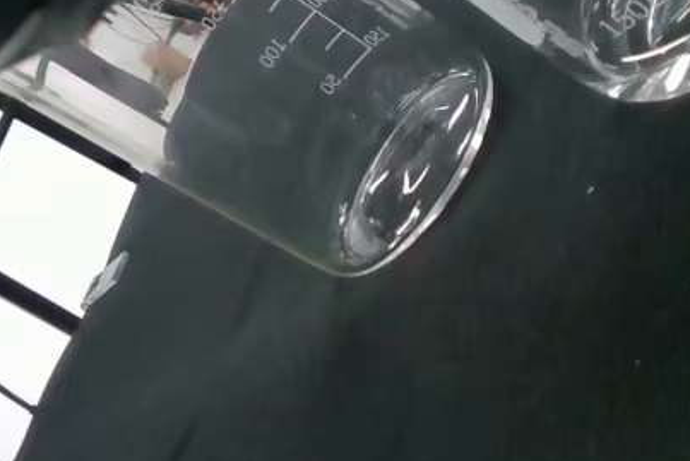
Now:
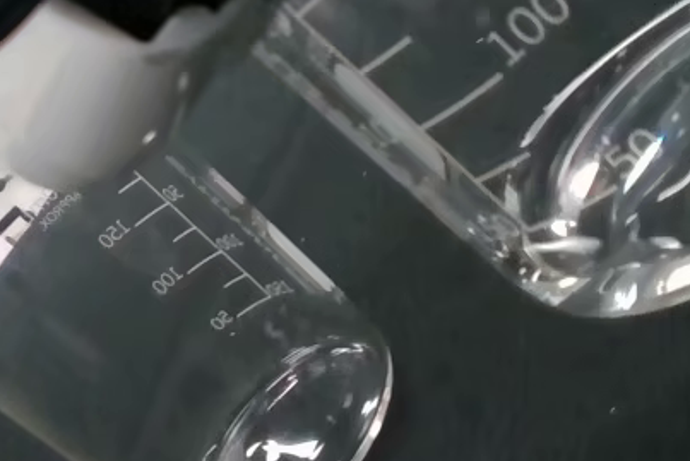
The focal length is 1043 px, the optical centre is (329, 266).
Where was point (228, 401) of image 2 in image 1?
[353, 156]
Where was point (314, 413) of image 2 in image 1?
[426, 140]
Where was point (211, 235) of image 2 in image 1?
out of view
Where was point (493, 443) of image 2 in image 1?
[584, 90]
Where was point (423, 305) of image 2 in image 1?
hidden
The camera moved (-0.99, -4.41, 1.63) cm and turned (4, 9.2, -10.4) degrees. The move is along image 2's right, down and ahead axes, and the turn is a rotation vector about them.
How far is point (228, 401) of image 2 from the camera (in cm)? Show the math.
Match in image 1: (353, 156)
Lens distortion: small
Without the rotation = (353, 156) rotated by (-4, -9.2, 10.4) degrees = (199, 219)
Disparity in y = 219 - 401 = -182 px
Pixels from centre = 219 - 266 = -47 px
Depth = (focal length · move down - pixels from centre · move ahead) / disparity = (1043 · (-4.41) - (-47) · 1.63) / (-182) = (-4599.63 - (-76.61)) / (-182) = -4523.02 / (-182) = 24.9 cm
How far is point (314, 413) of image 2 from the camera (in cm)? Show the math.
Match in image 1: (426, 140)
Lens distortion: small
Without the rotation = (426, 140) rotated by (-4, -9.2, 10.4) degrees = (273, 218)
Disparity in y = 218 - 413 = -195 px
Pixels from centre = 218 - 266 = -48 px
Depth = (focal length · move down - pixels from centre · move ahead) / disparity = (1043 · (-4.41) - (-48) · 1.63) / (-195) = (-4599.63 - (-78.24)) / (-195) = -4521.39 / (-195) = 23.2 cm
